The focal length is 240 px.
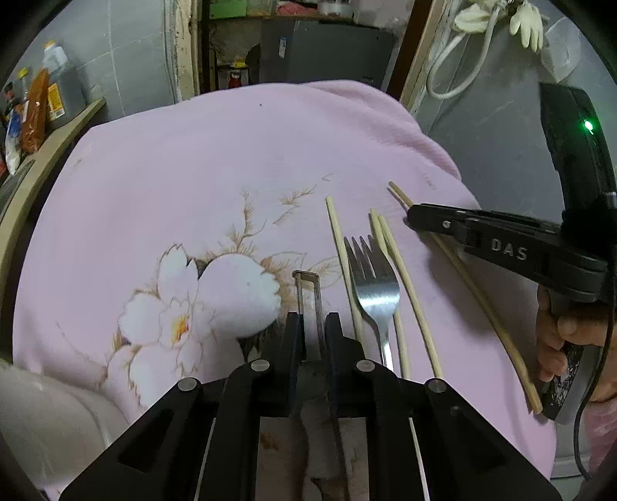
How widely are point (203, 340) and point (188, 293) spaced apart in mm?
29

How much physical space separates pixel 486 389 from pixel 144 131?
401mm

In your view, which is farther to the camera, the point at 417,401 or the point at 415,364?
the point at 415,364

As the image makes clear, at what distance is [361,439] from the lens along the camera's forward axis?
0.095 metres

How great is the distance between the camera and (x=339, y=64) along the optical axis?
2.490ft

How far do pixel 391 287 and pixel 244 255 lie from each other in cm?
9.2

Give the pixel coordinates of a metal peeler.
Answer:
(307, 293)

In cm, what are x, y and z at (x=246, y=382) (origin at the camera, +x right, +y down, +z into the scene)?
(-2.1, 4.0, 6.8)

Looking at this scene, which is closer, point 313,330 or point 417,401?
point 417,401

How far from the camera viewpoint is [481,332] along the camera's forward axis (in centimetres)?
13.0

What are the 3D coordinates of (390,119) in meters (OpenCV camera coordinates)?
(0.097, -0.168, 0.236)

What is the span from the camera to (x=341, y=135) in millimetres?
219

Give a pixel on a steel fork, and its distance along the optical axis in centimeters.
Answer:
(372, 285), 13.7 centimeters

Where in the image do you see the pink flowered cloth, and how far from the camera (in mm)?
(231, 162), 180 mm

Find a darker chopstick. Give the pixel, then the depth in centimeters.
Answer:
(482, 305), 14.0 centimeters

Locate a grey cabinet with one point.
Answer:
(320,50)

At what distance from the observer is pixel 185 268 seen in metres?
0.128

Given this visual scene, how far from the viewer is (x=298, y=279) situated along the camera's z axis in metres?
0.139

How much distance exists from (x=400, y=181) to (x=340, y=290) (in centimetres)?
12.6

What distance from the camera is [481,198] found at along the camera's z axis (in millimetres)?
615

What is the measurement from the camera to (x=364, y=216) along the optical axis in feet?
0.565

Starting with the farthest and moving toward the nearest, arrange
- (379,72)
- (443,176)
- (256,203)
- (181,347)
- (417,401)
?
(379,72), (443,176), (256,203), (181,347), (417,401)
